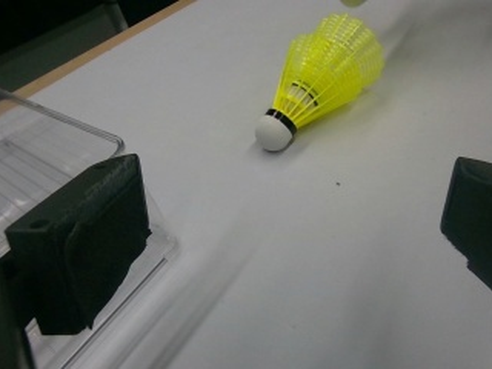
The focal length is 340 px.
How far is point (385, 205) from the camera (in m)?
0.199
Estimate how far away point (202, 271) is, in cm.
18.7
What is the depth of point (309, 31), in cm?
39.5
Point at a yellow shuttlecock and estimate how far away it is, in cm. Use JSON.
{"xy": [334, 59], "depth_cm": 24.3}
